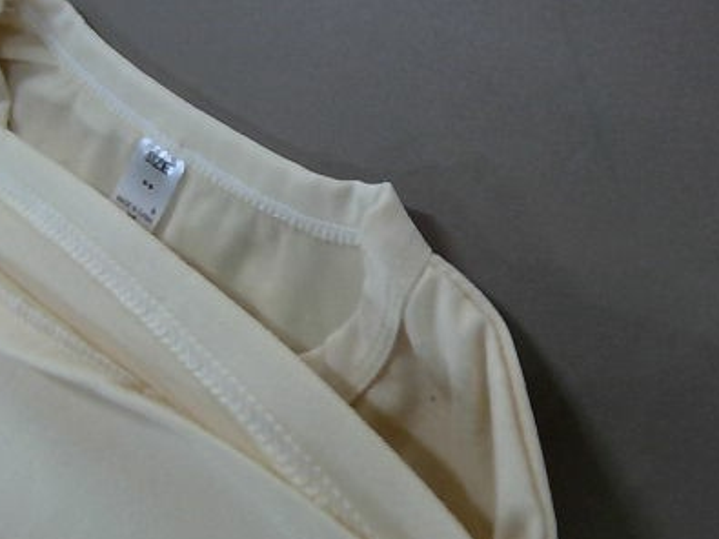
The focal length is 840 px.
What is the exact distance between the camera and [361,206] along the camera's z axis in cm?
20.6

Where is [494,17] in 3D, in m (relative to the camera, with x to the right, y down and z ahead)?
(0.033, -0.061, 0.202)

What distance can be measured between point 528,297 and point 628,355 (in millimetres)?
27

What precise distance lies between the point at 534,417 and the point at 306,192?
80 millimetres

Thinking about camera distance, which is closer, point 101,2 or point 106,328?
point 106,328

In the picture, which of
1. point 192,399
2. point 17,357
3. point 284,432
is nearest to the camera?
point 284,432

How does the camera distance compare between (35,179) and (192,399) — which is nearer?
(192,399)

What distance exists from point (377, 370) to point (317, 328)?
0.066 ft

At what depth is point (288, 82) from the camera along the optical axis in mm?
231

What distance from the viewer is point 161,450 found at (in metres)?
0.233

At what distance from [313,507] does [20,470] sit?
114mm

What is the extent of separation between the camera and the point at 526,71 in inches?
7.76

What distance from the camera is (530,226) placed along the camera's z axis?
194 mm

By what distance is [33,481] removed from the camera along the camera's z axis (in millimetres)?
260

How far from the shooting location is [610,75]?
0.187 m

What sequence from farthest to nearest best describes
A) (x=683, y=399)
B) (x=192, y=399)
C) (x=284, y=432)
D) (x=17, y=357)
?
(x=17, y=357)
(x=192, y=399)
(x=284, y=432)
(x=683, y=399)

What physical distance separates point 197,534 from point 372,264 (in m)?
0.085

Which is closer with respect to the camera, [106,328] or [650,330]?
[650,330]

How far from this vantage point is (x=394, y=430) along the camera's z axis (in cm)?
20.4

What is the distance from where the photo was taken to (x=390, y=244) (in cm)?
20.2

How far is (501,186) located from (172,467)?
11.5cm

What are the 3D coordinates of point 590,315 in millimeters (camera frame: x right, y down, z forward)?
(52, 10, 186)

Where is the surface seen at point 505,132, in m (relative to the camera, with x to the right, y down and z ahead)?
(0.035, -0.033, 0.199)
